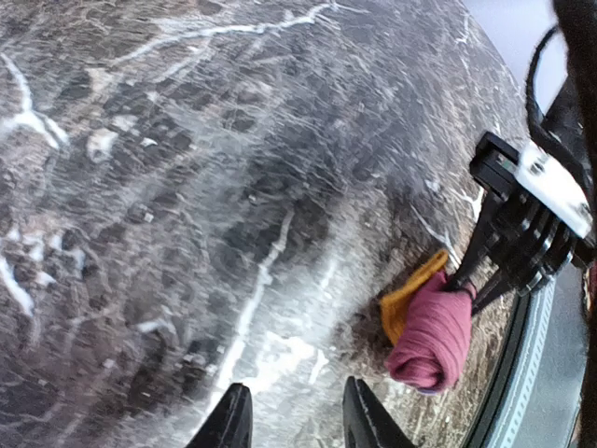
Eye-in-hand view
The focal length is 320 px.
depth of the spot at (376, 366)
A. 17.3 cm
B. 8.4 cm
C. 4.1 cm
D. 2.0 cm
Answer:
A. 17.3 cm
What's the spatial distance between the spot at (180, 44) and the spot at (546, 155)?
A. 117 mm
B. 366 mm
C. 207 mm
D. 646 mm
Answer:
C. 207 mm
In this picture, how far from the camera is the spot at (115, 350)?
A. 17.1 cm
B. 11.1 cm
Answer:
B. 11.1 cm
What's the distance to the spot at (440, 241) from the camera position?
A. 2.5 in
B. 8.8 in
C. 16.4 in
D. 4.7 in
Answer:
B. 8.8 in
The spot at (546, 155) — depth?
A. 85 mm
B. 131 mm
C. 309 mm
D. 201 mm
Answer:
B. 131 mm
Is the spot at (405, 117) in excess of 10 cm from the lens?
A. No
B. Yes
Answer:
B. Yes
